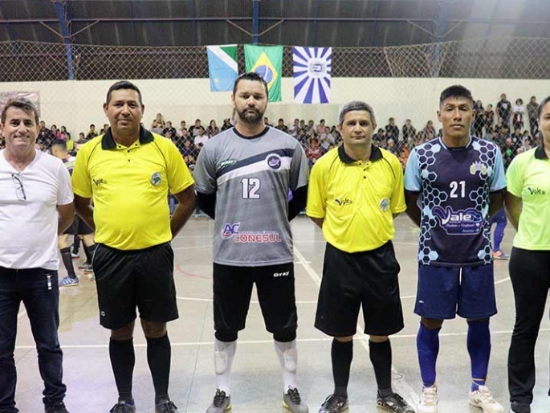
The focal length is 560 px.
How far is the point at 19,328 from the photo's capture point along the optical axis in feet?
18.3

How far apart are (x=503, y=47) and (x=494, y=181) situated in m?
17.1

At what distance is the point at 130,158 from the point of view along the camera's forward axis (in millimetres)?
3443

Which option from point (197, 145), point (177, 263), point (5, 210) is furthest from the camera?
point (197, 145)

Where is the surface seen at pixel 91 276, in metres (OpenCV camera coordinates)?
(-2.60, 1.00, 7.98)

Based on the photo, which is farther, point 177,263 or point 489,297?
point 177,263

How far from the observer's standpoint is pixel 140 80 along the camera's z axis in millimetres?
17904

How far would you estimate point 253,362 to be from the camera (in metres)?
4.53

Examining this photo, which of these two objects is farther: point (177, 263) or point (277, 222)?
point (177, 263)

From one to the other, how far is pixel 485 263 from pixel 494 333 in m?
2.06

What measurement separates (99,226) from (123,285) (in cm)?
39

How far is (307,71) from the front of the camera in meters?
14.5

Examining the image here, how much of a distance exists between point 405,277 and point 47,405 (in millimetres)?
5207

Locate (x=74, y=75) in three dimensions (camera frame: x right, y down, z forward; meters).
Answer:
(-6.55, -4.26, 18.43)

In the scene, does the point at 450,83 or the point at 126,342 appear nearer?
the point at 126,342

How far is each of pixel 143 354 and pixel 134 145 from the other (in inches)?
81.9

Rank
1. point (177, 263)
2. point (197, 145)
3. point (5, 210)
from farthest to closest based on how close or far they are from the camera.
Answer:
point (197, 145) > point (177, 263) > point (5, 210)

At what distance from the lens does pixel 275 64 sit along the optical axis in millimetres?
14685

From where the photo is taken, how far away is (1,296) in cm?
336

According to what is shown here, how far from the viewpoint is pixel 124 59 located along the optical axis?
61.3 feet

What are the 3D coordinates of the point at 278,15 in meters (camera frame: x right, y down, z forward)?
(0.12, -6.94, 20.41)

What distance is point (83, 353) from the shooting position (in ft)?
15.7

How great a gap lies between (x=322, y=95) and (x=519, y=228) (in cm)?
1131
